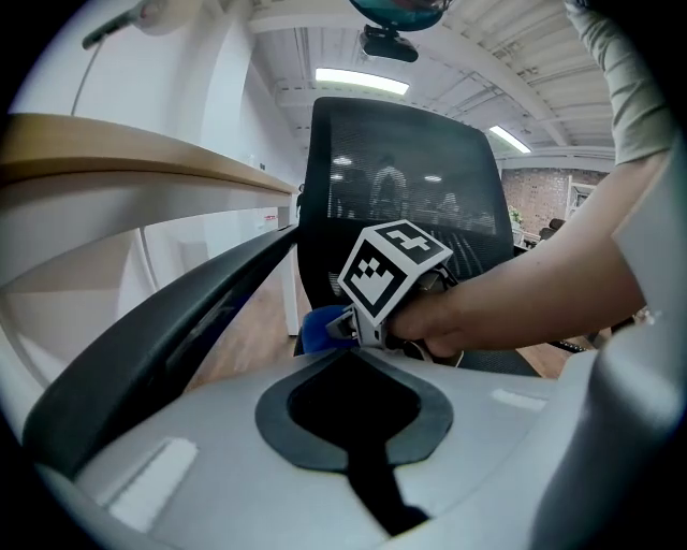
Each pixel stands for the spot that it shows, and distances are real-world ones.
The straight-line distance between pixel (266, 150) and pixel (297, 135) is 251.2 centimeters.
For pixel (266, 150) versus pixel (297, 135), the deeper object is pixel (297, 135).
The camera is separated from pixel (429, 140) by 28.1 centimeters.
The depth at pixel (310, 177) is 25.7 centimeters.
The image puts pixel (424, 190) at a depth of 28.1 centimeters.
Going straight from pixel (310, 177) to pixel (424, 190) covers 21.8 centimeters.
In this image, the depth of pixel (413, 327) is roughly 12.4 centimeters.
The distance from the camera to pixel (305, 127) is 378.7 centimeters.
